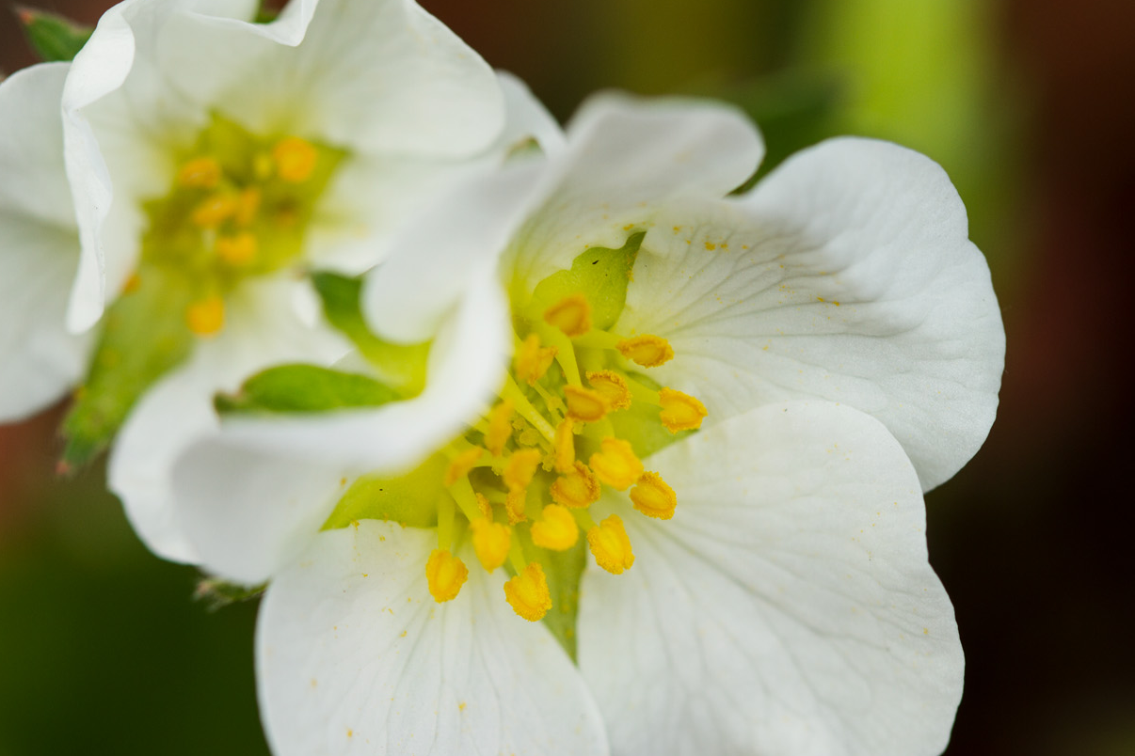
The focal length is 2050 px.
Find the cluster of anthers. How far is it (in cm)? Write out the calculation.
Location: (555, 457)
Edge pixels: (442, 601), (623, 337)
Size in pixels = sqrt((623 - 442)**2 + (601 - 337)**2) = 320 px
Real size ~ 1.0 cm
Depth = focal length * real size / size in pixels = 2050 * 1.0 / 320 = 6.4 cm
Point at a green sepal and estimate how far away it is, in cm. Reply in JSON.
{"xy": [129, 360], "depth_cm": 7.6}
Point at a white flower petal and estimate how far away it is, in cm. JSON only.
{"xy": [775, 617], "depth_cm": 6.5}
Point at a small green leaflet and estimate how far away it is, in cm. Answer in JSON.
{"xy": [305, 391], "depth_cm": 6.2}
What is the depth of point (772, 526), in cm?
6.5
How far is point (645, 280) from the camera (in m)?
0.07
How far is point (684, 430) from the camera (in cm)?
6.7
